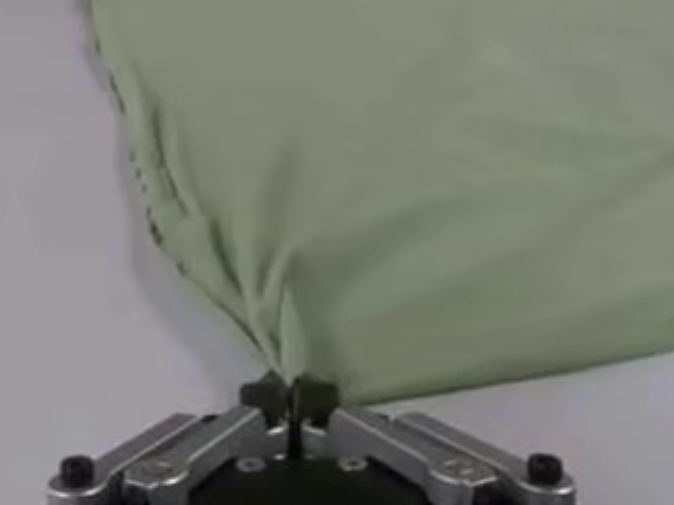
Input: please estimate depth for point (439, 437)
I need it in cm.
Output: 19.6 centimeters
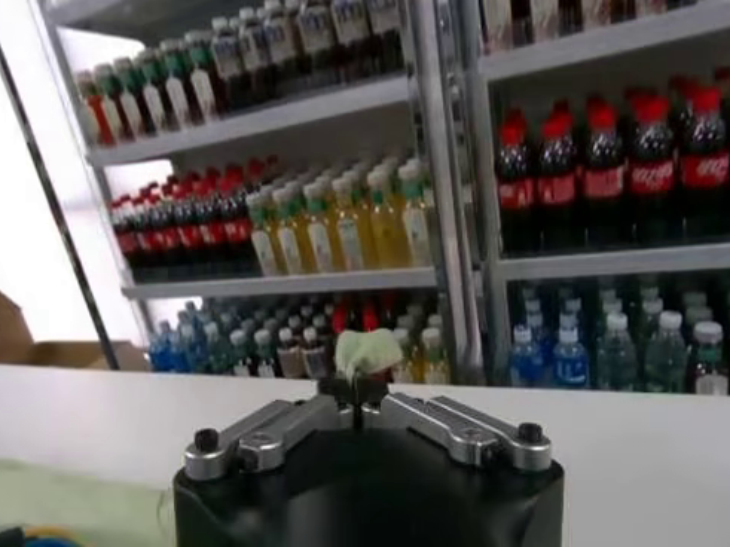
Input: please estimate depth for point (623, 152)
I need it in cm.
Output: 84.2 centimeters
